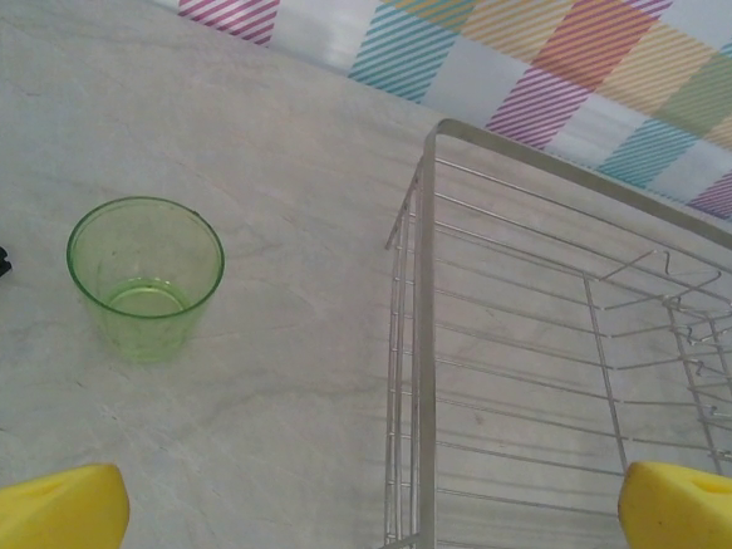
### Where does the greenish cup at pixel (145, 278) sit, left or right, with respect to the gripper? Return JSON.
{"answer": "left"}

### Ignoring left-right and up-down, how far ahead of the fingers along the gripper's axis is the greenish cup at pixel (145, 278), in centimetres? Return JSON.
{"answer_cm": 22.5}

